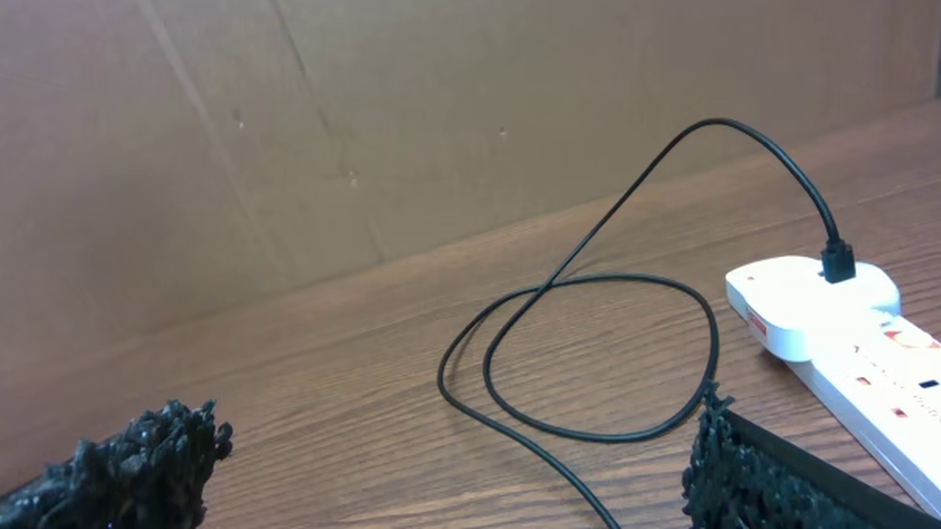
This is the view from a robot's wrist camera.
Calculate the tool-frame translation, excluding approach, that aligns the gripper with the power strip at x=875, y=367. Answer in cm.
Move 21.7 centimetres right and 9.3 centimetres down.
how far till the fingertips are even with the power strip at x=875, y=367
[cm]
About 14.0 centimetres along the axis.
